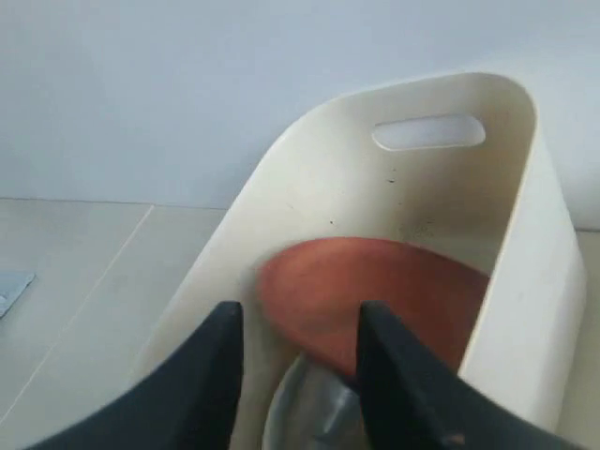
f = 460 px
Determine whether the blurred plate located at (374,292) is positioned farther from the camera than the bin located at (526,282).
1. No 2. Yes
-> 2
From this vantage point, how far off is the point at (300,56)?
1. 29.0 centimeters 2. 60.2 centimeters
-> 1
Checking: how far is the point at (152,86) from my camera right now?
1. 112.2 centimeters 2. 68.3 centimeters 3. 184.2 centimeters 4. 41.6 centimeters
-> 4
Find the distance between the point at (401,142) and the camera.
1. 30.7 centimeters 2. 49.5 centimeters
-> 1
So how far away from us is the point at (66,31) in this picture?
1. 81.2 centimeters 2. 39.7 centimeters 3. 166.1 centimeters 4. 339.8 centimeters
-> 2
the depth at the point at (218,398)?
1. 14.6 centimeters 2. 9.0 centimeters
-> 2
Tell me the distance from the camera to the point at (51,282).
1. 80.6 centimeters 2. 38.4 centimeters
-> 1
